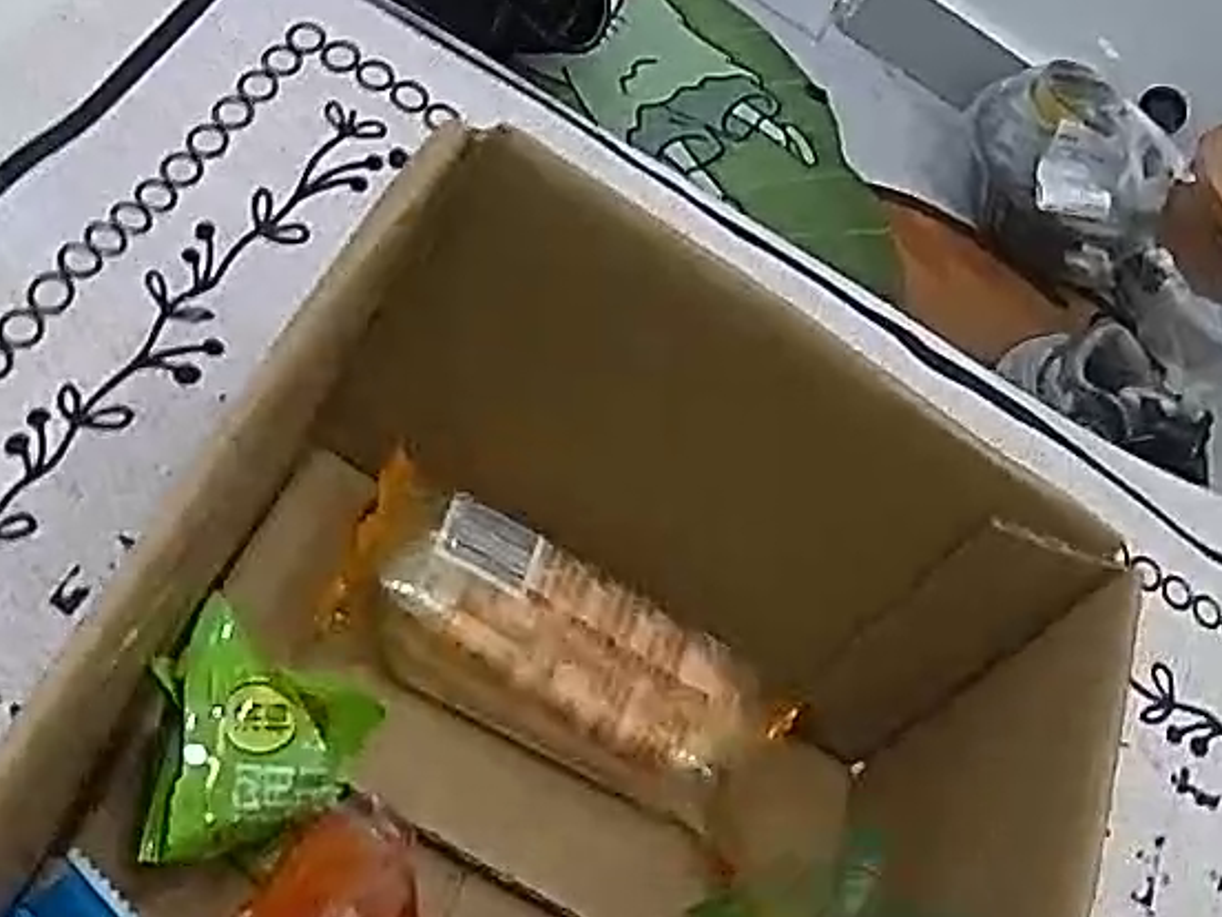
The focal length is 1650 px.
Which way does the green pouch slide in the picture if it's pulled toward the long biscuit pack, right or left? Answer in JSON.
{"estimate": "right"}
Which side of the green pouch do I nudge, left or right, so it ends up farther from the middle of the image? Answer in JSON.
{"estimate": "right"}
